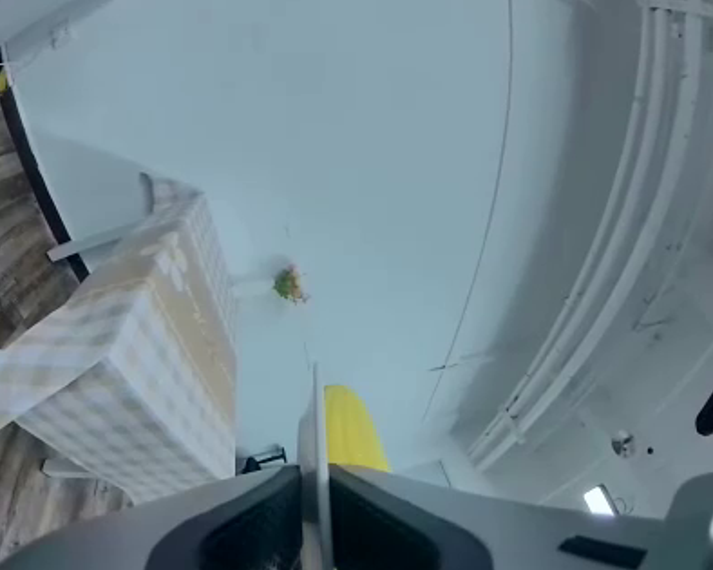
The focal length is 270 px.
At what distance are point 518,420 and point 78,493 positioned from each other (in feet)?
9.808

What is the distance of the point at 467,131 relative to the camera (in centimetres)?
120.6

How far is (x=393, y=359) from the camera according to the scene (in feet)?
6.190

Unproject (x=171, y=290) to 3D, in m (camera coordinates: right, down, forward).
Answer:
(-0.405, -0.001, 0.519)

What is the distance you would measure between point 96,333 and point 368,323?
142.3 cm

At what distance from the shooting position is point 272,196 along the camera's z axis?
1100 mm

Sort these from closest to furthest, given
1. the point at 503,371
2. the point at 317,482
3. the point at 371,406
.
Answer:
the point at 317,482 < the point at 371,406 < the point at 503,371

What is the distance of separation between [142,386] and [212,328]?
0.483m

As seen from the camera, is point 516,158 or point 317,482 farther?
point 516,158

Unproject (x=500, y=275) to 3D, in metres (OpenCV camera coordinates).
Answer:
(0.938, -0.079, 1.761)

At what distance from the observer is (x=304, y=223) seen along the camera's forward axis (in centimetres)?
120.6

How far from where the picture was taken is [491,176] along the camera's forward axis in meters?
1.362

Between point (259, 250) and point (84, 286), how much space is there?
809mm

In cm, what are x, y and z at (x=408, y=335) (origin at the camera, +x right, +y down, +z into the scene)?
(34.4, 32.6, 179.5)

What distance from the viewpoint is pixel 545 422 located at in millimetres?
2204

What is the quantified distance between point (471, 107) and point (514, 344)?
193.9cm

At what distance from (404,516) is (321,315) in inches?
57.13

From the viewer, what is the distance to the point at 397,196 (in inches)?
50.12

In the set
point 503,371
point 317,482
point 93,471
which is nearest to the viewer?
point 317,482

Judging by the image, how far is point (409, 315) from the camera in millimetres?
1699

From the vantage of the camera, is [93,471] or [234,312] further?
[234,312]

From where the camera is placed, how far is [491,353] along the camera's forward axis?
7.372ft
